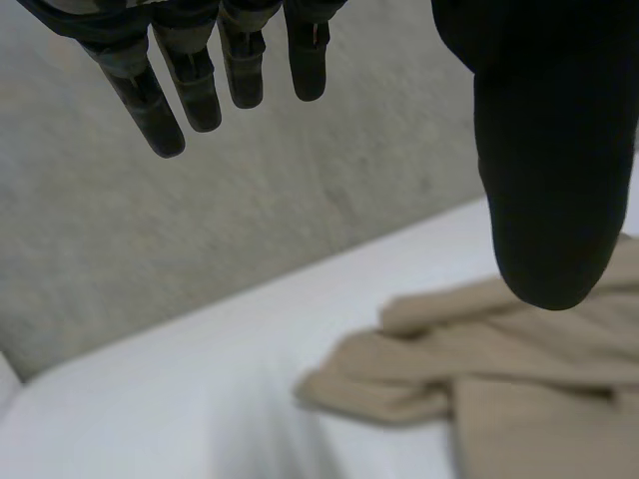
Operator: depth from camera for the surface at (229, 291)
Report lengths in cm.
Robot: 70.1 centimeters
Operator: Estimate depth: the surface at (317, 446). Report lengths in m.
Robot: 0.391 meters
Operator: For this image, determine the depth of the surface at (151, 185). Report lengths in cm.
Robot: 62.5 centimeters
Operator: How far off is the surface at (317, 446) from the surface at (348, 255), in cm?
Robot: 39.1 centimeters
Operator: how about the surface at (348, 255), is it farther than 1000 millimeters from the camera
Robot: no
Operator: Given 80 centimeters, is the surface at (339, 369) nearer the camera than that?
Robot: yes
